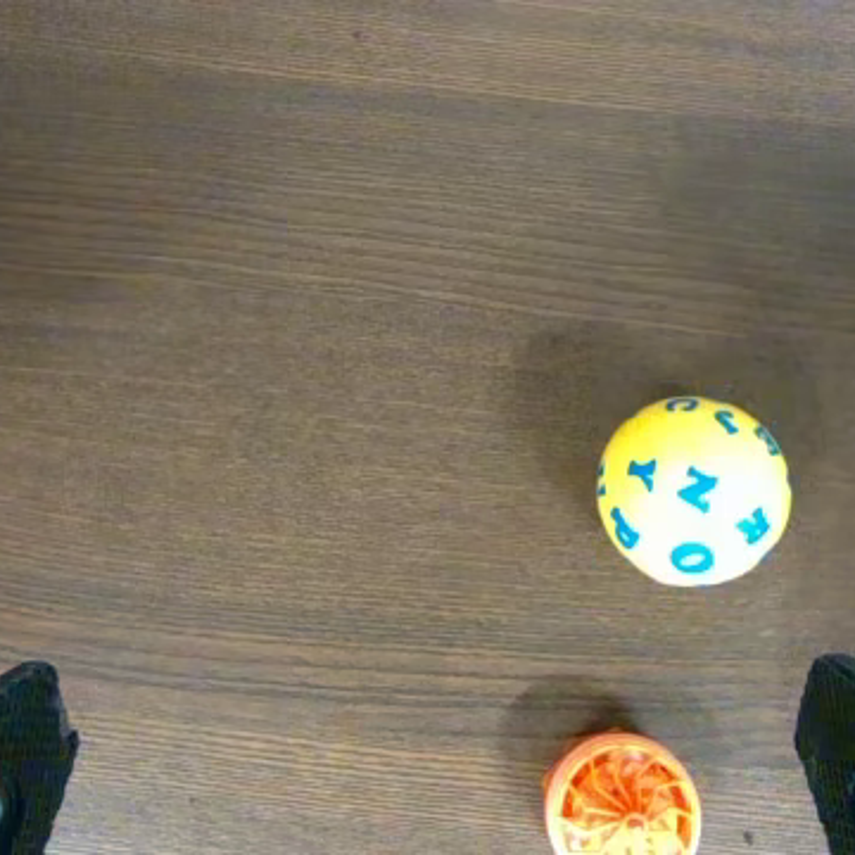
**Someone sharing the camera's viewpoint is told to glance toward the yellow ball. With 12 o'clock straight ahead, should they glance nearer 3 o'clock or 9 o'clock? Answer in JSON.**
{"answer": "3 o'clock"}

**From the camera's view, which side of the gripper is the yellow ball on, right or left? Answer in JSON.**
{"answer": "right"}

